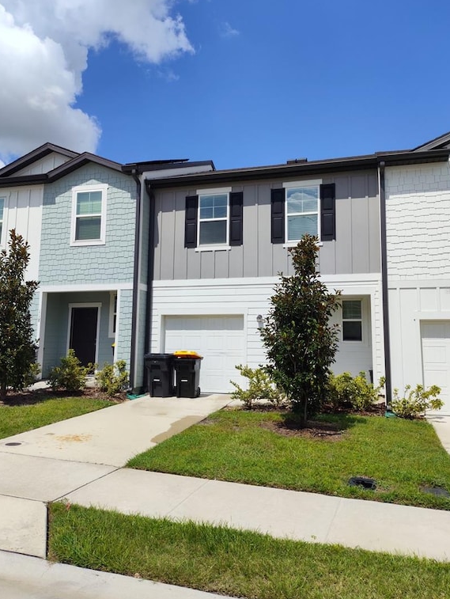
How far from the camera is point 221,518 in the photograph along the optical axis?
4.42m

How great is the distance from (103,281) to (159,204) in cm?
263

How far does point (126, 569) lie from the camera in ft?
11.5

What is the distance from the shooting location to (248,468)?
5.80 m

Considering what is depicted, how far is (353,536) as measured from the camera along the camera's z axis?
405 centimetres

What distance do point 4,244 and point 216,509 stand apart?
37.1 ft

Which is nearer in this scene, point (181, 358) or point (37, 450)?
point (37, 450)

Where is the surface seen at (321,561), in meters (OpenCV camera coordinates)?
(0.75, 2.04, 3.54)

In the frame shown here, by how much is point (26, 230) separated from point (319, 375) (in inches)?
383

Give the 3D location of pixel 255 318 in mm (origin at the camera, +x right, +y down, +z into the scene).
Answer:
(768, 480, 11488)

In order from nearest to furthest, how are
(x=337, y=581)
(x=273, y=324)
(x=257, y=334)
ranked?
(x=337, y=581)
(x=273, y=324)
(x=257, y=334)

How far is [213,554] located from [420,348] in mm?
7704

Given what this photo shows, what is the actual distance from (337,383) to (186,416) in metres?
3.28

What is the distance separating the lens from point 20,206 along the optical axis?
1338 centimetres

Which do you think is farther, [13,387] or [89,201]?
[89,201]

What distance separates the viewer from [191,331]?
12.2 m

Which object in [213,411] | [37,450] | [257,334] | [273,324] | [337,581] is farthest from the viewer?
[257,334]

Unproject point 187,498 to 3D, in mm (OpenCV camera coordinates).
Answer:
(-409, 2148, 4911)

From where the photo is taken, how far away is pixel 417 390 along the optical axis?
9212 mm

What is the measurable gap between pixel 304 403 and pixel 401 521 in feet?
11.9

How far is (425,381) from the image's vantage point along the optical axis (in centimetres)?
986

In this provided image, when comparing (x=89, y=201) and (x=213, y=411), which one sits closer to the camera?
(x=213, y=411)

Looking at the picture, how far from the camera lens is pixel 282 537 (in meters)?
4.00
